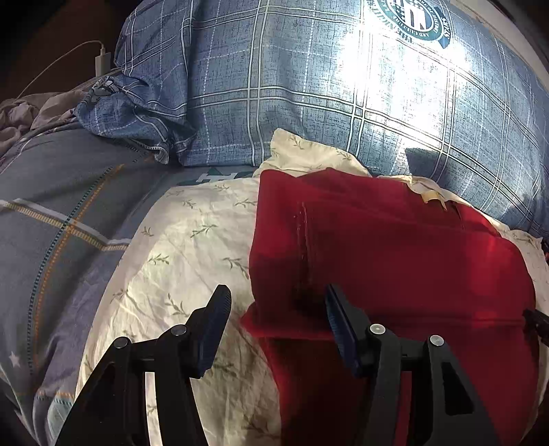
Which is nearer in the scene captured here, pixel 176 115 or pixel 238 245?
pixel 238 245

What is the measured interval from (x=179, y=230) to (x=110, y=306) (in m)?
0.104

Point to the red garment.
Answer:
(395, 261)

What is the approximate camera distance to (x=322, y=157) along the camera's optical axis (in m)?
0.278

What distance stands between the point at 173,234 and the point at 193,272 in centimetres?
5.7

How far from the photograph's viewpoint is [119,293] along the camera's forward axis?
0.151 metres

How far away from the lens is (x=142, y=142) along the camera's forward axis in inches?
9.87

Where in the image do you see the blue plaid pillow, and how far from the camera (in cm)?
(309,86), 24.0 cm

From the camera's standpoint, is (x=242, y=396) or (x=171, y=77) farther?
(x=171, y=77)

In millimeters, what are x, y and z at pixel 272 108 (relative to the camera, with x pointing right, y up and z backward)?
(-3, 173, -262)

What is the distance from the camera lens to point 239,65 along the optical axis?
23.7 cm

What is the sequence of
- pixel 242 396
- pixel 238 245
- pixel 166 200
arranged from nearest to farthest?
pixel 242 396, pixel 238 245, pixel 166 200

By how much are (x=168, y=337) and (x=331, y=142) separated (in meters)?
0.298

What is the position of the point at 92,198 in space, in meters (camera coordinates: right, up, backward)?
(-0.218, 0.042, -0.184)

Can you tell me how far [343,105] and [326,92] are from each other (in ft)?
0.096

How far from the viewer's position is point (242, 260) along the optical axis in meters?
0.167

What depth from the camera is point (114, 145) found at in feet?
0.718

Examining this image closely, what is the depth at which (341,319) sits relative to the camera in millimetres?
84

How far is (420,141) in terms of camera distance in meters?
0.242

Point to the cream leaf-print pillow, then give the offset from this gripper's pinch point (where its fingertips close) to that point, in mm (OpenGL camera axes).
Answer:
(192,247), offset (-73, 22, -50)
